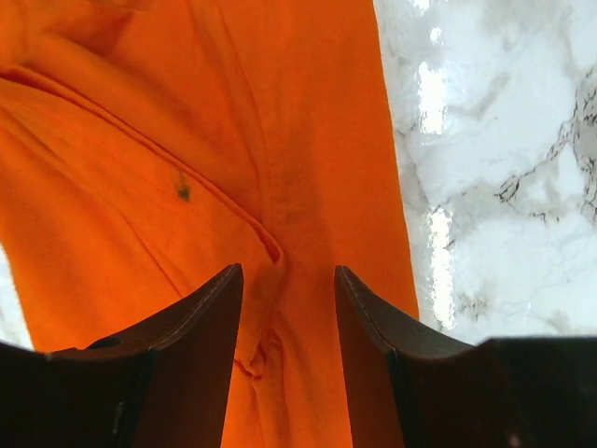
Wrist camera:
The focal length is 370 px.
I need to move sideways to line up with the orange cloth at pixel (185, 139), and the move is 47 mm to the left.
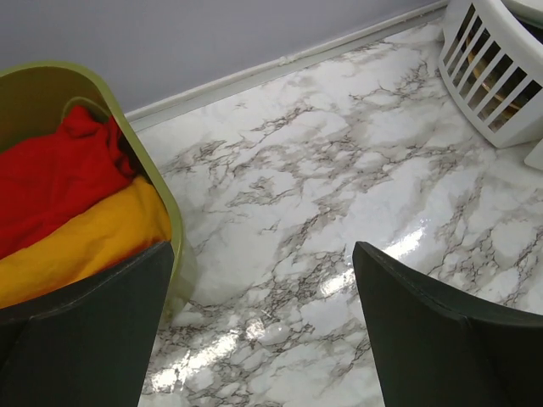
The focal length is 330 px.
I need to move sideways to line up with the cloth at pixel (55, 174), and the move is 227 mm to the left.
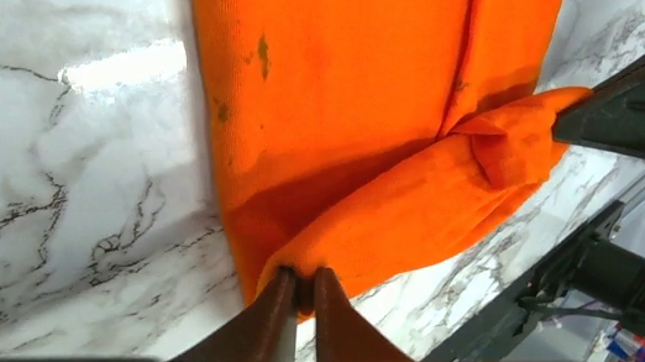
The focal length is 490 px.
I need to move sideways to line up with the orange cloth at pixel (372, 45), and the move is 22 mm to the right.
